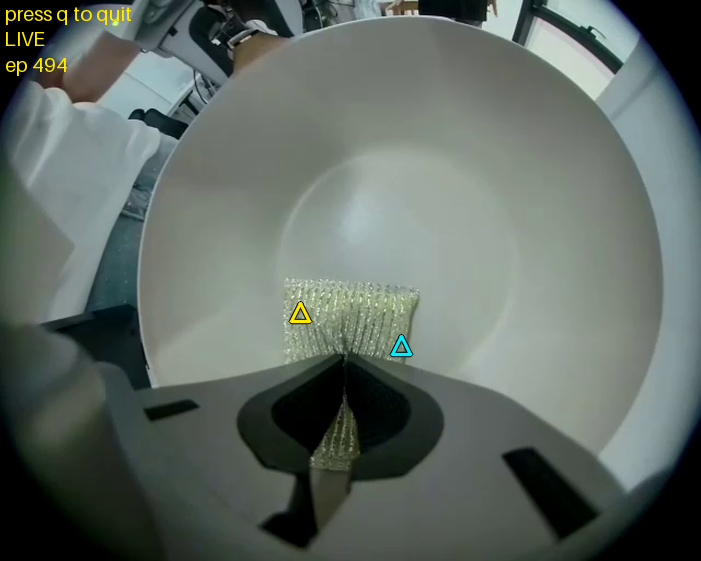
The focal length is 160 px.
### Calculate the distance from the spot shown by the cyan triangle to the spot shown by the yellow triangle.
7.4 centimetres.

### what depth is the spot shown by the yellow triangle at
11.2 centimetres.

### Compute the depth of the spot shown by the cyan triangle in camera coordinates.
10.7 centimetres.

